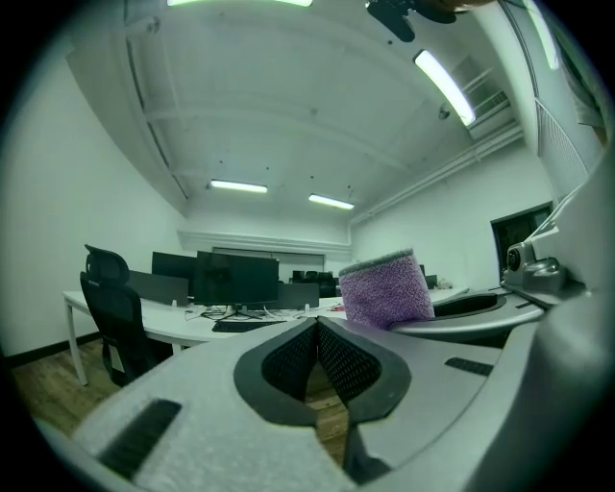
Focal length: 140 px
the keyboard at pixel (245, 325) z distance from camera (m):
0.76
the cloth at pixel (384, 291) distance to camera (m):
0.09
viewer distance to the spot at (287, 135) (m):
2.24
